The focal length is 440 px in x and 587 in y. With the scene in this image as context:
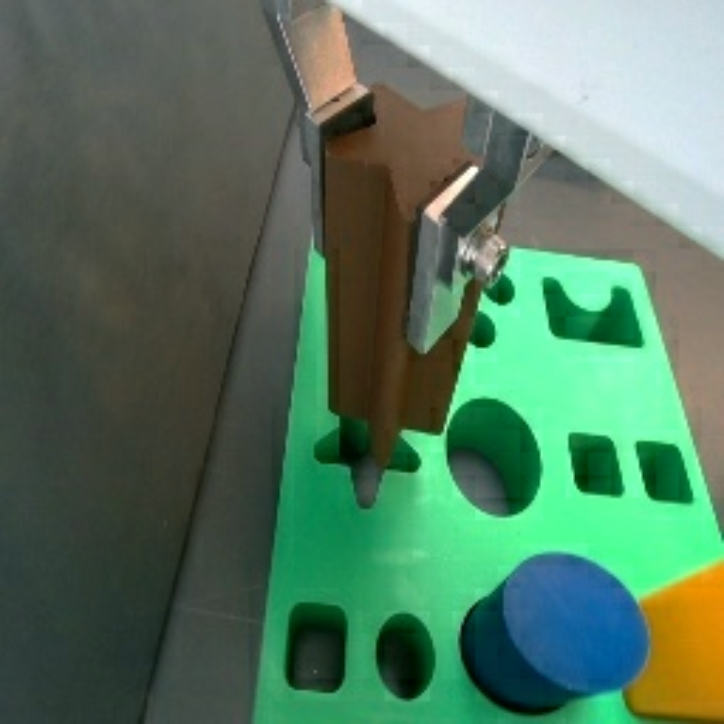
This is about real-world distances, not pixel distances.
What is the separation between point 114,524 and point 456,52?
0.227m

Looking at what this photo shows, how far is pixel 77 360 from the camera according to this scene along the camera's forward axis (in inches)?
8.87

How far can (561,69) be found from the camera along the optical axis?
73mm

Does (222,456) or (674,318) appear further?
(674,318)

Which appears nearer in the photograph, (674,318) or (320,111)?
(320,111)

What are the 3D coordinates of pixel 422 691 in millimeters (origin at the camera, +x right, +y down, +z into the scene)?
(31, 110, 197)

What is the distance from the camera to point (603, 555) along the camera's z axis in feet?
0.721

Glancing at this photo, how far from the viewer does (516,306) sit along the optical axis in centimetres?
28.4

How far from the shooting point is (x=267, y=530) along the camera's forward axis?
26.5cm

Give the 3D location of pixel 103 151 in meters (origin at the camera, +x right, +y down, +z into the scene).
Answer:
(-0.148, -0.095, 0.259)

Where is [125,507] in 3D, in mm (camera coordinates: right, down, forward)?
(-119, 56, 231)

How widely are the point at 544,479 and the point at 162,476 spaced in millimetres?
211

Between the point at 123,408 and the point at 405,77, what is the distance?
0.387m

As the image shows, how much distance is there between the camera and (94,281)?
0.789 feet

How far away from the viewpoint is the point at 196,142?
0.319m

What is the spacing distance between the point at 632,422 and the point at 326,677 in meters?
0.202

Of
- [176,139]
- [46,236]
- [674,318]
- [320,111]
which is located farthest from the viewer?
[674,318]

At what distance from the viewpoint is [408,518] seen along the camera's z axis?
22.2 cm

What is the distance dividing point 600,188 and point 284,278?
12.13 inches

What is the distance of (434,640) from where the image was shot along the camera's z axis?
0.199 metres

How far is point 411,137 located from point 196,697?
0.740 ft

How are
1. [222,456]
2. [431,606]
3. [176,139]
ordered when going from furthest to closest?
1. [176,139]
2. [222,456]
3. [431,606]

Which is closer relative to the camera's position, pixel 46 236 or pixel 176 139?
pixel 46 236
